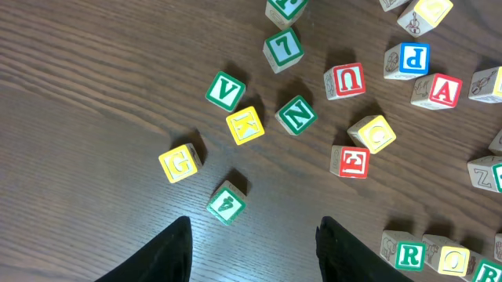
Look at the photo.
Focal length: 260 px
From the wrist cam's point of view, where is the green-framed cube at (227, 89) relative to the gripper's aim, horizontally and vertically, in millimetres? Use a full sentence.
To center the green-framed cube at (227, 89) on the tool axis, the gripper moves 24 millimetres to the left and 8 millimetres up.
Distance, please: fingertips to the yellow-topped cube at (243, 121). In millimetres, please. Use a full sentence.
The gap between the jaw tips and the yellow-topped cube at (243, 121) is about 164 millimetres.
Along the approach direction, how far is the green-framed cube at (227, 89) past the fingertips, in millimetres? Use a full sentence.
The approach-axis offset between the TCP and the green-framed cube at (227, 89) is 174 millimetres.
